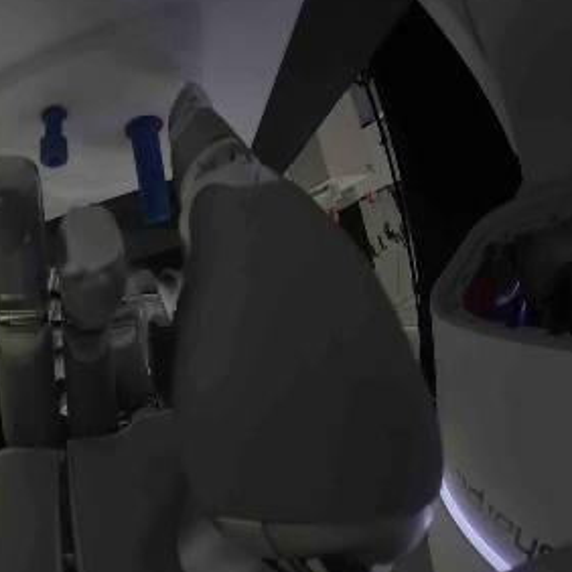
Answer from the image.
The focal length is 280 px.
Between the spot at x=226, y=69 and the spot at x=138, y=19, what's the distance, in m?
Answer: 0.06 meters
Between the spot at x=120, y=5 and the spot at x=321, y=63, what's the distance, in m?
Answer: 0.13 meters
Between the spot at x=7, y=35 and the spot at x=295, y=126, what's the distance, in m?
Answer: 0.22 meters
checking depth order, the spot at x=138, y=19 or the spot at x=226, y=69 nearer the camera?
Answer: the spot at x=138, y=19
